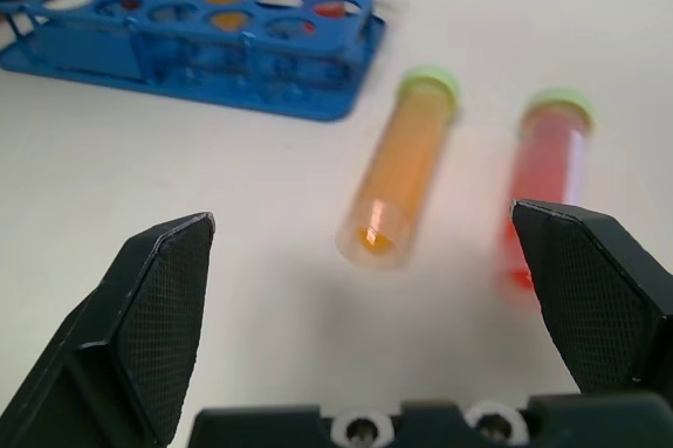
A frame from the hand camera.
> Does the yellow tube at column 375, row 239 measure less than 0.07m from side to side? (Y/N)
Y
